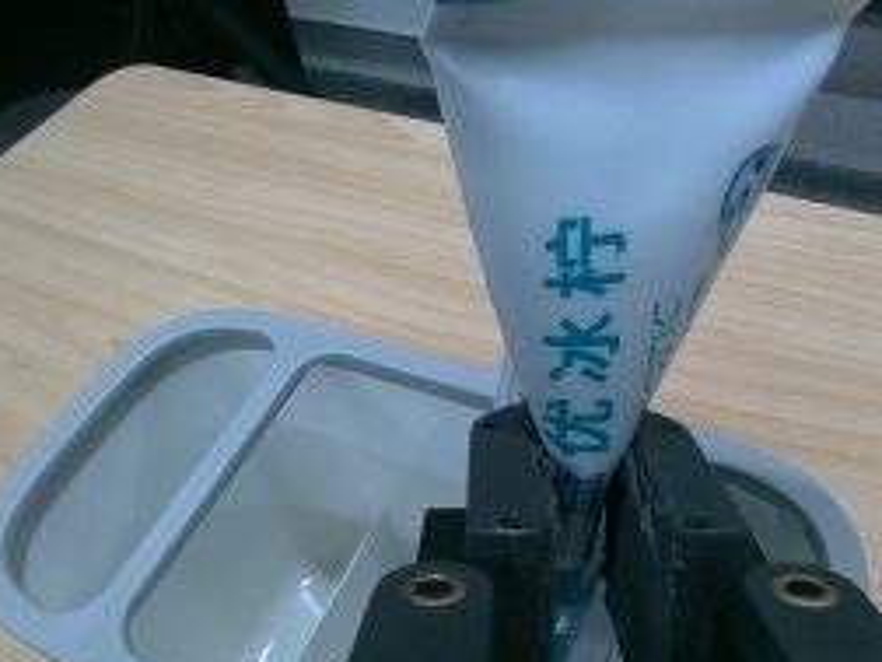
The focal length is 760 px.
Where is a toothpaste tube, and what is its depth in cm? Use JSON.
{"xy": [624, 103], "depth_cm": 6.3}
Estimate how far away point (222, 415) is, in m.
0.180
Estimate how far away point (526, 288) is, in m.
0.074
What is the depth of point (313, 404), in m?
0.170
